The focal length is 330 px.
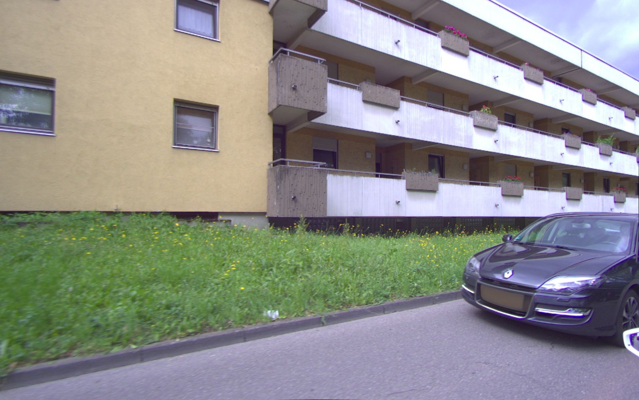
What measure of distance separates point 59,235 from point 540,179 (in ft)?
74.7

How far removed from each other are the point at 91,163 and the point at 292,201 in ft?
14.6

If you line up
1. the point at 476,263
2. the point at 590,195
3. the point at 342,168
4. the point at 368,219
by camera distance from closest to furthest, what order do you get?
1. the point at 476,263
2. the point at 342,168
3. the point at 368,219
4. the point at 590,195

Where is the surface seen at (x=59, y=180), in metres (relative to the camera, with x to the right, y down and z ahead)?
(-5.40, -0.44, 6.73)

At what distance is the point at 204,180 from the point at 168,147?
1080 millimetres

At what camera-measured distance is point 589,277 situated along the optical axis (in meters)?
3.63

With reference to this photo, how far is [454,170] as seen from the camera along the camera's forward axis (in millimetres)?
15424

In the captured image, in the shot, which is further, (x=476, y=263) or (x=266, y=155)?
(x=266, y=155)

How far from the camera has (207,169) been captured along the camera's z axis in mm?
8176

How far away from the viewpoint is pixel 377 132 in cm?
1245

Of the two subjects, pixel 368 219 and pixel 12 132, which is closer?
pixel 12 132

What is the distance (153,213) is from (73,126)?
2.31m

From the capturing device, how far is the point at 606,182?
24055 millimetres

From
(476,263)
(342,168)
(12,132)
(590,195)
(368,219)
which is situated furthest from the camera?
(590,195)

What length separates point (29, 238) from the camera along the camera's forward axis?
5.20 meters

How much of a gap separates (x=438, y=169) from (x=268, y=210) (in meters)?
9.48

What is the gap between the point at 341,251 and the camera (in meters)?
5.85

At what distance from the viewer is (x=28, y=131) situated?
21.2 feet

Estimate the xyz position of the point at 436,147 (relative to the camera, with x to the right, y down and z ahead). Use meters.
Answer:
(5.15, -2.36, 14.77)

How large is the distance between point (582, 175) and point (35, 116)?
29.3 meters

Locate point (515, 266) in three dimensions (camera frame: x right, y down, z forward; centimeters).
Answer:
(241, 76, 408)

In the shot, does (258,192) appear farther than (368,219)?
No

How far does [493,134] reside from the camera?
14.5 m
